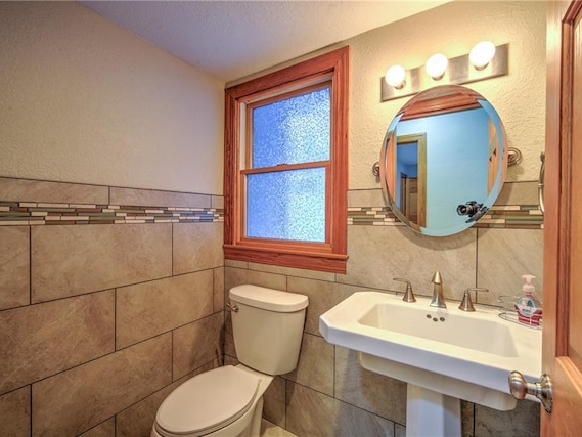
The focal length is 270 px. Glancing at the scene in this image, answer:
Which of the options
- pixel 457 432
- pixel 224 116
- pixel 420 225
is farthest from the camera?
pixel 224 116

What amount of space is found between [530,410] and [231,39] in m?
2.09

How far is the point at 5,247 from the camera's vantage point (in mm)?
991

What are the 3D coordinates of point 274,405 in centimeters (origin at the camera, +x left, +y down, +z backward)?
(10, 114, -166)

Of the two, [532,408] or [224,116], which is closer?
[532,408]

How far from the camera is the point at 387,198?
131 centimetres

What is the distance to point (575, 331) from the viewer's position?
489 mm

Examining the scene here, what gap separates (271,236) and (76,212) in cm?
106

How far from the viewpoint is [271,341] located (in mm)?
1456

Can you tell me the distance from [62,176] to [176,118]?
68cm

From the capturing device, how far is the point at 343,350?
143 cm

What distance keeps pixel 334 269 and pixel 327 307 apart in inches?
8.4

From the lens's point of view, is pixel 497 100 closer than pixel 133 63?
Yes

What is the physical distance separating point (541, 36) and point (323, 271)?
131 cm

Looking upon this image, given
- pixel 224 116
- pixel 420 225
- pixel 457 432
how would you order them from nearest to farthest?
pixel 457 432 < pixel 420 225 < pixel 224 116

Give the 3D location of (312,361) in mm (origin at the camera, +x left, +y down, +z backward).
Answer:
(-118, 804, -1529)

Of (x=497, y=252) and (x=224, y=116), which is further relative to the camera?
(x=224, y=116)

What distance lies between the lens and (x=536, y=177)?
3.42 feet

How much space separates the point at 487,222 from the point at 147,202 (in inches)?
63.0

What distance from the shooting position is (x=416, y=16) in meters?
1.26

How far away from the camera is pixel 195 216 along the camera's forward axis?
1.70 metres

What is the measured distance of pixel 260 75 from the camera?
68.7 inches

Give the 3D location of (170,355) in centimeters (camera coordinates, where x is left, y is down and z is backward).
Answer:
(70, 79, -155)
